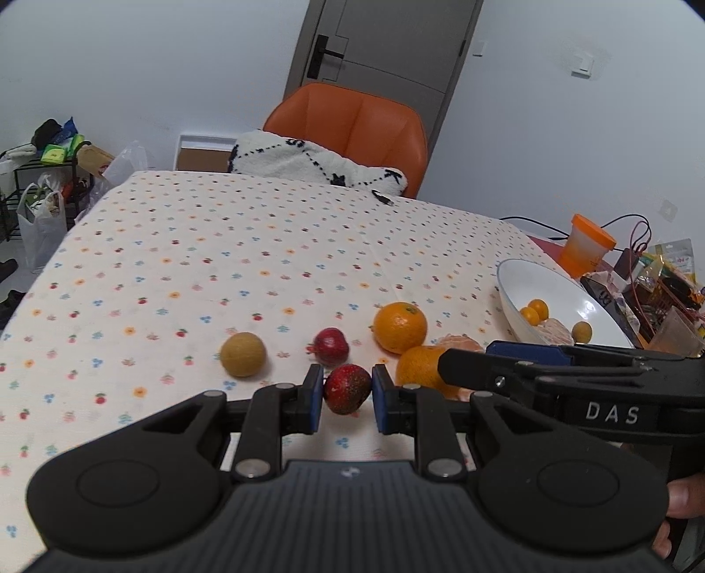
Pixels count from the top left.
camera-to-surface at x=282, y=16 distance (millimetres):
1108
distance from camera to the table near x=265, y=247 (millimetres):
308
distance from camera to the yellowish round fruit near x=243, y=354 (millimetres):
178
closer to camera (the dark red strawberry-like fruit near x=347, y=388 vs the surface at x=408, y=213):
dark red strawberry-like fruit near x=347, y=388
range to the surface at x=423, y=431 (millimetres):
75
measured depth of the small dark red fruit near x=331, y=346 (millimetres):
203
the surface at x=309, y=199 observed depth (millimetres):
436
